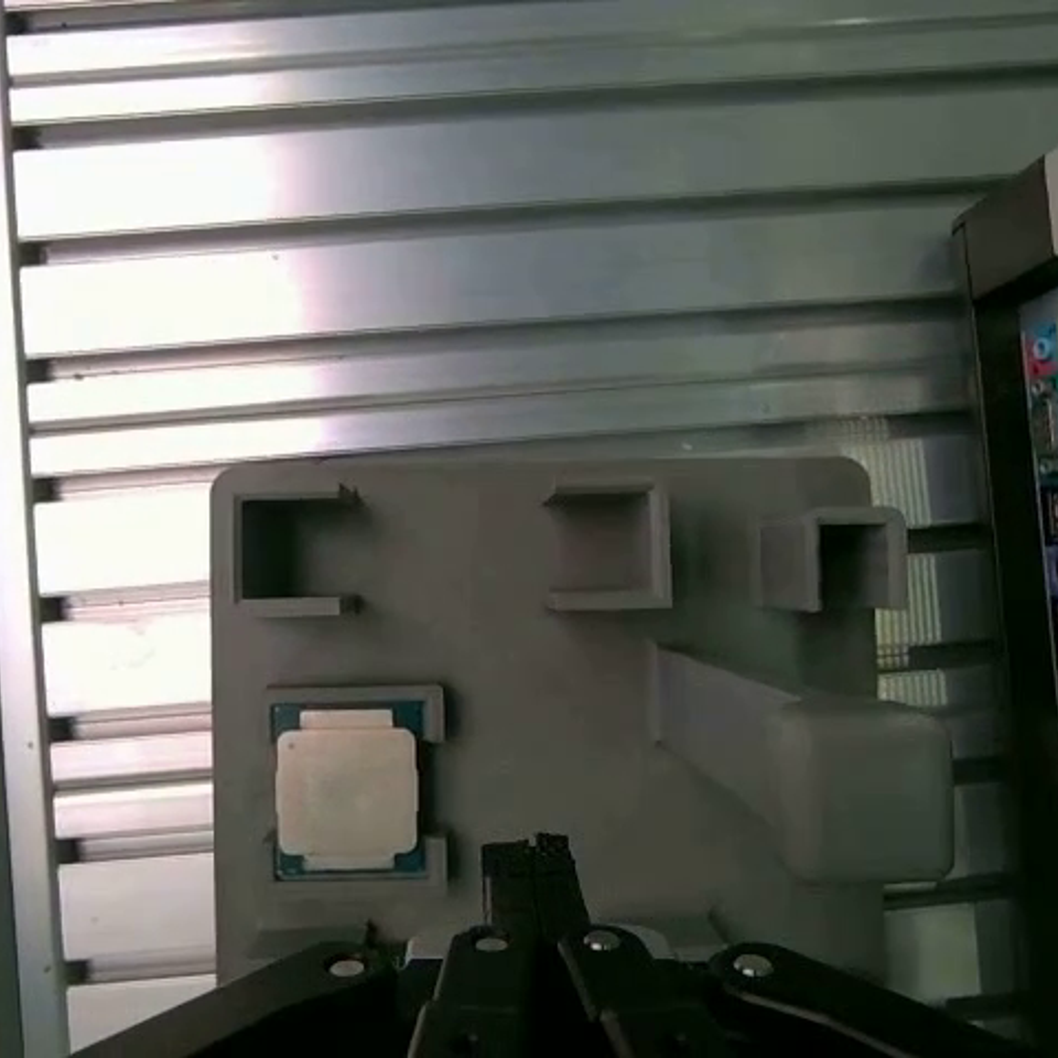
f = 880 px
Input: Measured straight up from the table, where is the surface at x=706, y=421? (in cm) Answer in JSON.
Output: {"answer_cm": 0.0}
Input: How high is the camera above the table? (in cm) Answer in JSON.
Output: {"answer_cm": 29.2}
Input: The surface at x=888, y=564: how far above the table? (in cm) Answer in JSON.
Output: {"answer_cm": 4.3}
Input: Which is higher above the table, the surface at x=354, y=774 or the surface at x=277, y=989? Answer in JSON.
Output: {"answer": "surface at x=277, y=989"}
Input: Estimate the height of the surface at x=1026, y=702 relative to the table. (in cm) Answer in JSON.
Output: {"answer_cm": 1.6}
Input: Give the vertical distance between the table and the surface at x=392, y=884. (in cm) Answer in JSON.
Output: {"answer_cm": 1.8}
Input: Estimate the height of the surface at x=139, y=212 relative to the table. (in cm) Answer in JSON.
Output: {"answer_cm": 0.0}
